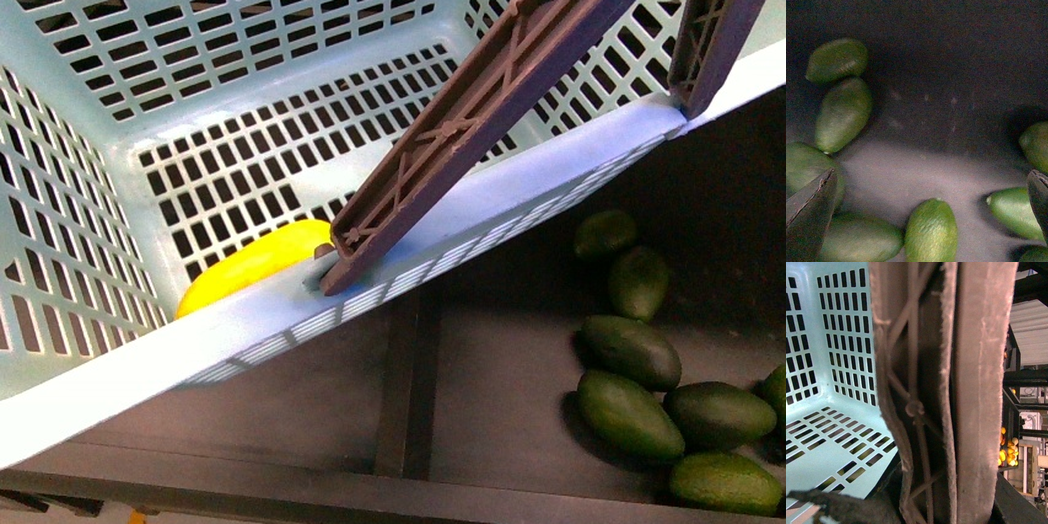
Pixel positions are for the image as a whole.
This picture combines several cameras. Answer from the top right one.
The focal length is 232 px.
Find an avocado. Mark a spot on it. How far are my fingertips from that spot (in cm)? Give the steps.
Where the fingertips would meet: pixel (930, 177), depth ~ 10.0 cm
Avocado: pixel (931, 231), depth ~ 23.1 cm
Forward = object depth - fingertip depth = 23.1 - 10.0 = 13.1 cm
Right of the fingertips ~ 1.2 cm
Down from the fingertips ~ 8.4 cm
Straight-line distance = sqrt(forward**2 + right**2 + down**2) = sqrt(13.1**2 + 1.2**2 + 8.4**2) = 15.6 cm
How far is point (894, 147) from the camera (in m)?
0.308
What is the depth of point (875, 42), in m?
0.347
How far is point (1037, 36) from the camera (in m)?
0.363
